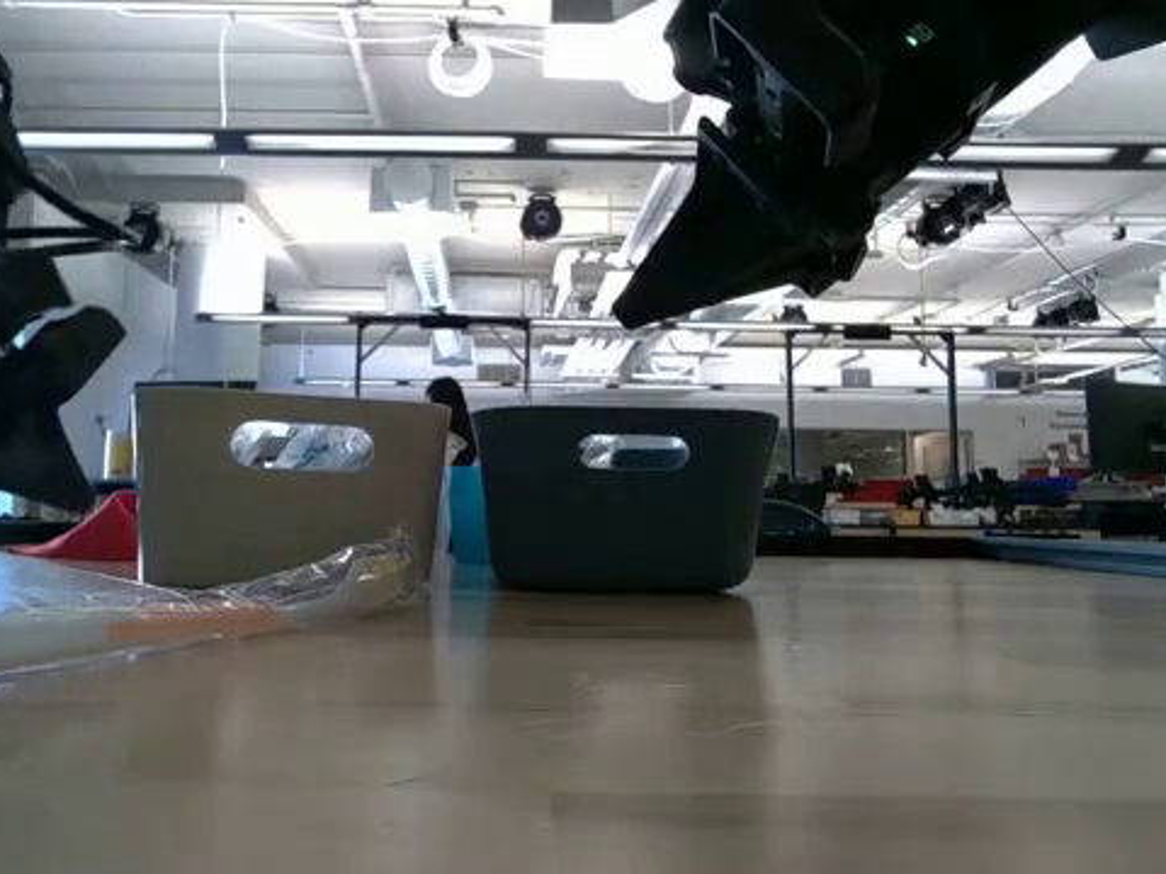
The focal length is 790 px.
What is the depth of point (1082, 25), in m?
0.274
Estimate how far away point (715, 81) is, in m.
0.336
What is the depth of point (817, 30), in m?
0.219
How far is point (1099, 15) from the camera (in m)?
0.275
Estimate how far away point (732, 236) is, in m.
0.298
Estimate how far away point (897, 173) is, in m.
0.290
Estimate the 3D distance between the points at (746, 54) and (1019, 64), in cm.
12.2
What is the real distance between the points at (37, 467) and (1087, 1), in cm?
47.8
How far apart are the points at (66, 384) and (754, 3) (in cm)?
29.5
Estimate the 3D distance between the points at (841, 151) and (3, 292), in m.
0.377
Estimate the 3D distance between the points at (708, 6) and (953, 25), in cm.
10.1
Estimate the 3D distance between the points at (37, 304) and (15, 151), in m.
0.097
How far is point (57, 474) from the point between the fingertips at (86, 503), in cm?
3.1
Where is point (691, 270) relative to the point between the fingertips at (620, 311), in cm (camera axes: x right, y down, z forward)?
2.4, -1.2, -2.2
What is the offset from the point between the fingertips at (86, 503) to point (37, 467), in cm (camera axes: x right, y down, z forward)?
-0.5, -2.2, -3.9
